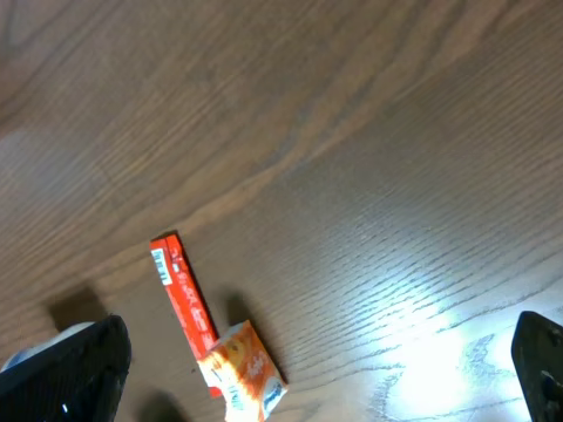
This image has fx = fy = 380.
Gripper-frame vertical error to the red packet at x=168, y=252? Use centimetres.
The up/down move of the end effector in its own frame that lines it up with the red packet at x=168, y=252 is 10.4 cm down.
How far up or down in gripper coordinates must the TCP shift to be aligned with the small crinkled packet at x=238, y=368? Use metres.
For the arm to point straight at the small crinkled packet at x=238, y=368, its up/down shift in the gripper's frame is 0.165 m down.
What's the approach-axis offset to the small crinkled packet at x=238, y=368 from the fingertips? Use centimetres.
Roughly 14.6 cm ahead of the tips.
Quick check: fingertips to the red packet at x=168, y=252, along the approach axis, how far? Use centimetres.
Roughly 21.8 cm ahead of the tips.
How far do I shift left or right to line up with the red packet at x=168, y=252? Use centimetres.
About 13.1 cm to the left.
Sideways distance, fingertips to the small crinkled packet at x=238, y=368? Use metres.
For the small crinkled packet at x=238, y=368: 0.060 m to the left.
